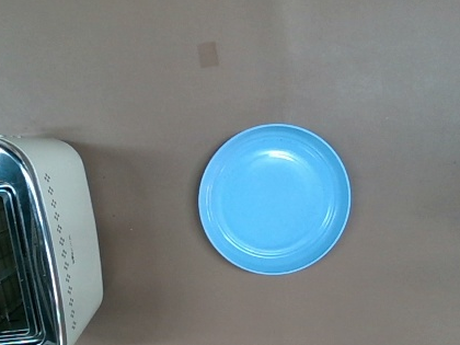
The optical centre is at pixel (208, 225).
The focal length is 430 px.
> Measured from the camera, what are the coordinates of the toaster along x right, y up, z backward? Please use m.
(-0.180, 0.029, -0.390)
